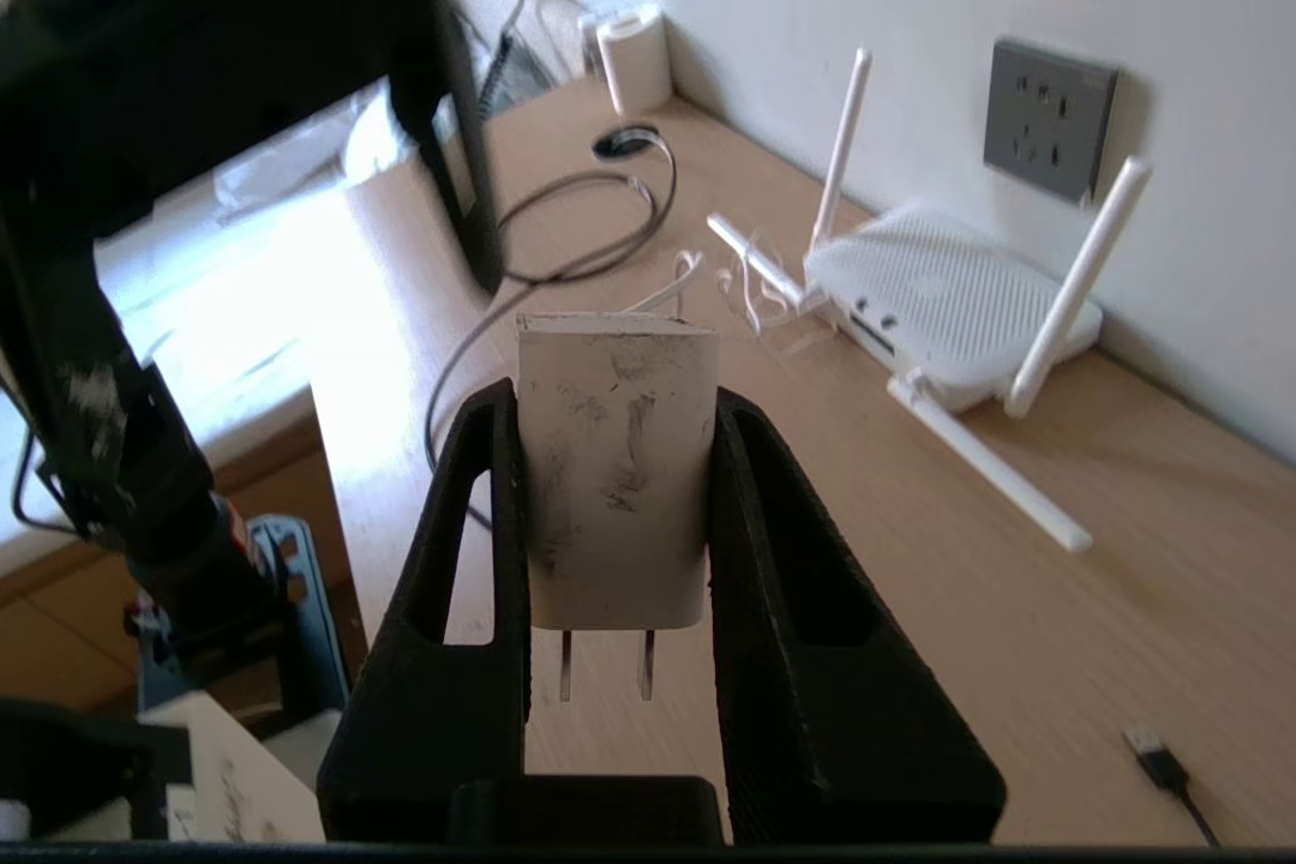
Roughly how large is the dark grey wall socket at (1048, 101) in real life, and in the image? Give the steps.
Actual span: about 8.8 cm
Opposite edges: (1031, 186), (1058, 53)
Apparent span = sqrt((1058 - 1031)^2 + (186 - 53)^2) = 136 px
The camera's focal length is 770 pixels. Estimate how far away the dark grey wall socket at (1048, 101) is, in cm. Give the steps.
Depth = focal length * actual span / apparent span = 770 * 8.8 / 136 = 49.8 cm
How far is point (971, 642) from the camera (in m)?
0.427
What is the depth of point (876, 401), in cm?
56.5
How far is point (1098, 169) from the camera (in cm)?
48.0
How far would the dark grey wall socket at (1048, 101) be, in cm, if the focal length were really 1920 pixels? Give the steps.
Depth = focal length * actual span / apparent span = 1920 * 8.8 / 136 = 124.2 cm
